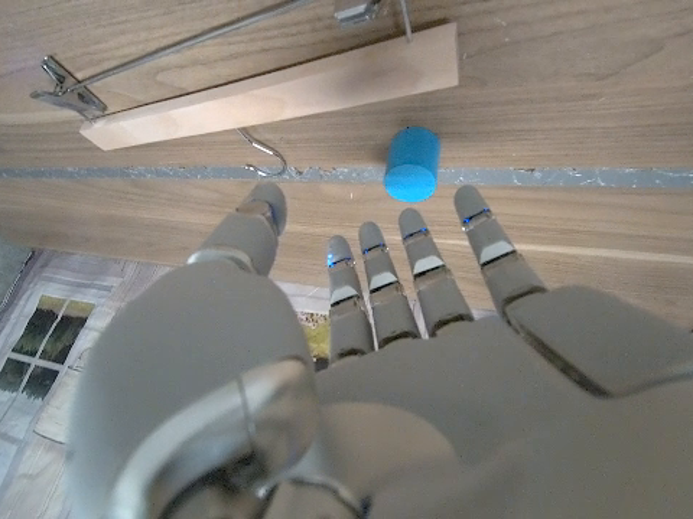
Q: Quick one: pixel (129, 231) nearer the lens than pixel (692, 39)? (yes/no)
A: No.
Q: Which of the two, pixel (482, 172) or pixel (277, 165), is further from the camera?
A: That's pixel (277, 165).
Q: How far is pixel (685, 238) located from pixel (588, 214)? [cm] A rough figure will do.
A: Around 8 centimeters, point to point.
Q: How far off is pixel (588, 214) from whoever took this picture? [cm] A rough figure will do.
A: Somewhere near 28 centimeters.
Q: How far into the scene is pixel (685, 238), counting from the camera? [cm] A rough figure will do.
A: Roughly 28 centimeters.
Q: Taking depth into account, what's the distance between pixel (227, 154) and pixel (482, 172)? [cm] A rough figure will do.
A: Best guess: 24 centimeters.
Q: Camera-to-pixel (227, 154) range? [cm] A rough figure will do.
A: The depth is 32 centimeters.
